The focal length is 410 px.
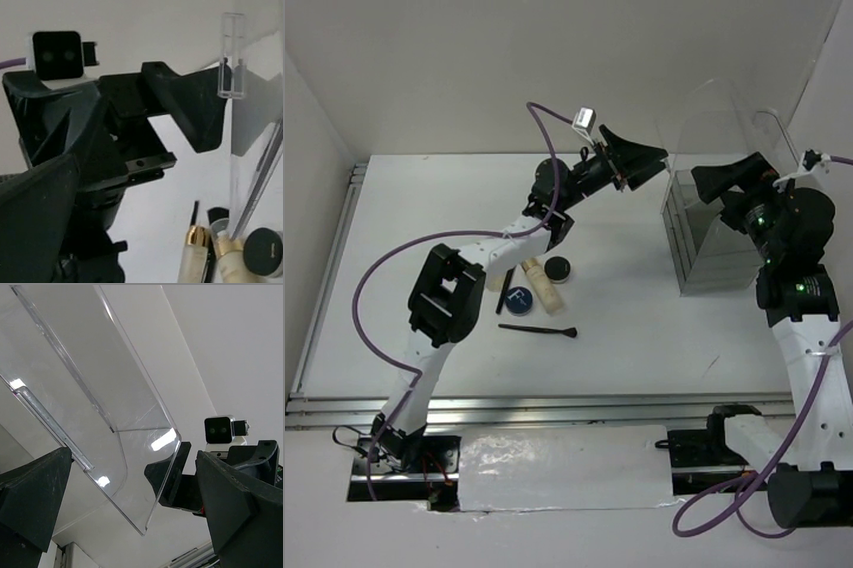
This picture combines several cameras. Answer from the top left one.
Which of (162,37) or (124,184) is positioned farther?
(162,37)

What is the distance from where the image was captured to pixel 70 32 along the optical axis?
0.353 m

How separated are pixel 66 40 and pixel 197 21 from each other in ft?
1.459

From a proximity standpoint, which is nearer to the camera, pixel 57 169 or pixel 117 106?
pixel 57 169

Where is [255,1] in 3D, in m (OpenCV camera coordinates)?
(0.194, -0.240, 0.664)

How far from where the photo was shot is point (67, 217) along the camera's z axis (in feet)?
0.489

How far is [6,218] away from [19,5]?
0.764 m

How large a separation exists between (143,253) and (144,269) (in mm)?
29

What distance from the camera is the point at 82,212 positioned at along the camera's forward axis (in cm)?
35.0

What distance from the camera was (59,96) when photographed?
25.2 centimetres

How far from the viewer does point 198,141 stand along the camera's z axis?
297 mm

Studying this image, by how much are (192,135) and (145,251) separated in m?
0.528

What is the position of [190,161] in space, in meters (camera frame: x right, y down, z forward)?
(0.094, 0.037, 0.777)

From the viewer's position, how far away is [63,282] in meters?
0.358

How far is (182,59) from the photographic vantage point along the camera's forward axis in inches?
33.67

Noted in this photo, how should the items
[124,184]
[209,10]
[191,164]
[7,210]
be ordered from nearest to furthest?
[7,210] < [124,184] < [209,10] < [191,164]

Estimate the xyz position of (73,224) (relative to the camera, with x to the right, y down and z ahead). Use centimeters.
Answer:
(-5.5, 6.9, 36.2)

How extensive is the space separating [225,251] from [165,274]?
0.583ft

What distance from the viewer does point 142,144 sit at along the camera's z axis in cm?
31.6

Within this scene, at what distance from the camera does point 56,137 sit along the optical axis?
25.7 centimetres

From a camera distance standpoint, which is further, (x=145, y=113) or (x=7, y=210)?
(x=145, y=113)

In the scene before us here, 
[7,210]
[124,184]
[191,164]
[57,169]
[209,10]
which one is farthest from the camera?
[191,164]
